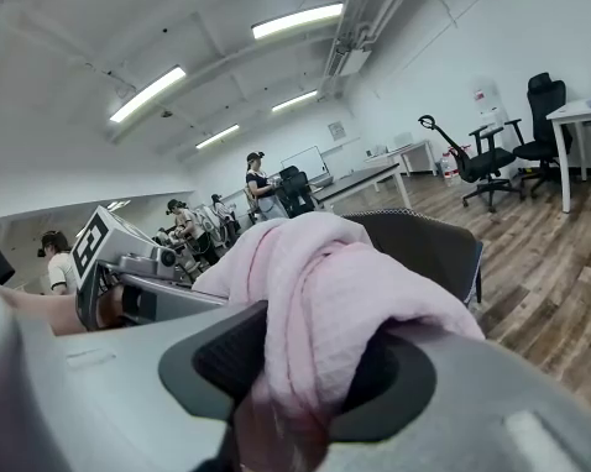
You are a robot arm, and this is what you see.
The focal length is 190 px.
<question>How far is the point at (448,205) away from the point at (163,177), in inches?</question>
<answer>Roughly 229.6 in in a straight line.</answer>
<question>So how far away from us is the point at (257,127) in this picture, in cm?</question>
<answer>That's 490.6 cm.</answer>
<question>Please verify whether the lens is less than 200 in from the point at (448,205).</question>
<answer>Yes.</answer>
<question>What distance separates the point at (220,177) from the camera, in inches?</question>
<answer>That's 204.1 in.</answer>
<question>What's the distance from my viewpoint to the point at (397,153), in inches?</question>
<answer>112.7 in.</answer>
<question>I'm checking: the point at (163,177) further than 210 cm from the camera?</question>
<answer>Yes.</answer>
